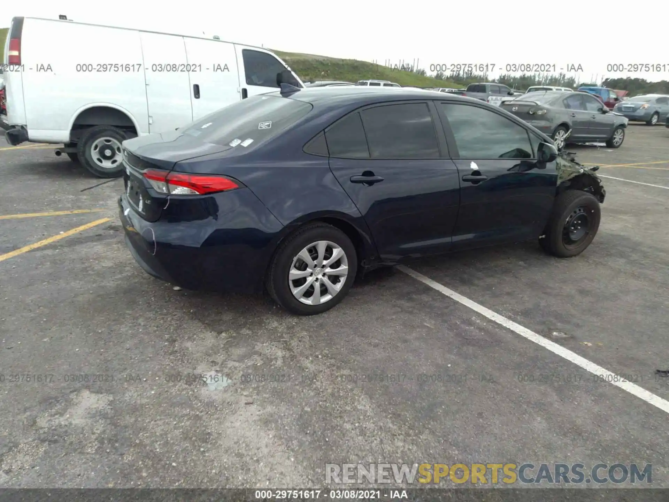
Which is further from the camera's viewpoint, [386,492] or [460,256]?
[460,256]

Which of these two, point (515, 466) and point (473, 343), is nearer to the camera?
point (515, 466)

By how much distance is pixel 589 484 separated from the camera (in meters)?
2.32

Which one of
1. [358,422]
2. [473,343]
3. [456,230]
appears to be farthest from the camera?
[456,230]

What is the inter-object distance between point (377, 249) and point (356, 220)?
0.36 meters

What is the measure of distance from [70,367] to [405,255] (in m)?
2.48

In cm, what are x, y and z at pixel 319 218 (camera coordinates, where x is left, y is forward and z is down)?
(11, 345, -23)

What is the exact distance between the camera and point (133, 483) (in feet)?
7.14

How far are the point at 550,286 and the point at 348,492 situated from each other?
3.01 m

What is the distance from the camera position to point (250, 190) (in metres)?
3.18

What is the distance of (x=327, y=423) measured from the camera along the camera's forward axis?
259cm

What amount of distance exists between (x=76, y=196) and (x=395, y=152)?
188 inches

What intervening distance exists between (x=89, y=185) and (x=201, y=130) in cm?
400

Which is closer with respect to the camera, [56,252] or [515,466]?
[515,466]

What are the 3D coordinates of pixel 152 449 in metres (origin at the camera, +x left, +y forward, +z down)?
(0.88, 2.36, 0.96)

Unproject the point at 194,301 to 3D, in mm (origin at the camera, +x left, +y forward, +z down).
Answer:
(1087, 3803, 394)

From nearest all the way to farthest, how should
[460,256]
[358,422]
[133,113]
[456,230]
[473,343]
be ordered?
[358,422], [473,343], [456,230], [460,256], [133,113]

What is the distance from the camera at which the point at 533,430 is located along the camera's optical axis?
2.62 m

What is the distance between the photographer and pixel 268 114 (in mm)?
3762

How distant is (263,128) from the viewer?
11.6ft

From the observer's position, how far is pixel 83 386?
9.11 feet

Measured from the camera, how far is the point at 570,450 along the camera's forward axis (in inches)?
98.4

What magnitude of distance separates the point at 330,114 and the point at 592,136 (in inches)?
491
